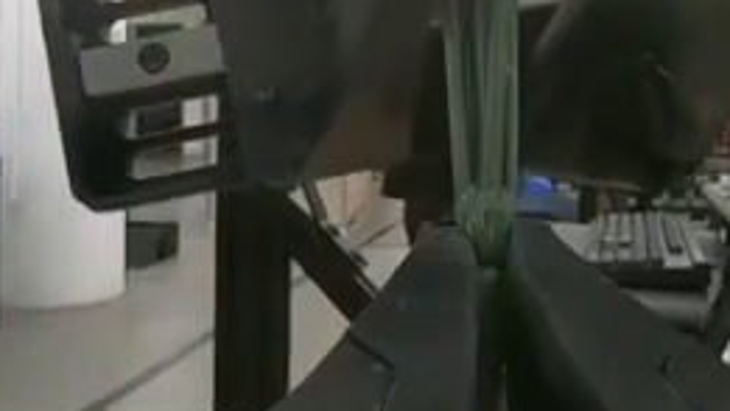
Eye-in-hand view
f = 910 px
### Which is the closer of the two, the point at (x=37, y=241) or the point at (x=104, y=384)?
The point at (x=104, y=384)

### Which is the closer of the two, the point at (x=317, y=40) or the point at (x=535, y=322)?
The point at (x=535, y=322)

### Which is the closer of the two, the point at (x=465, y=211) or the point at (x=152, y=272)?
The point at (x=465, y=211)

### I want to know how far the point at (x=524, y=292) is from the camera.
8.8 cm

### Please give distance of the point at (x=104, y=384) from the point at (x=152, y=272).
160.7 cm

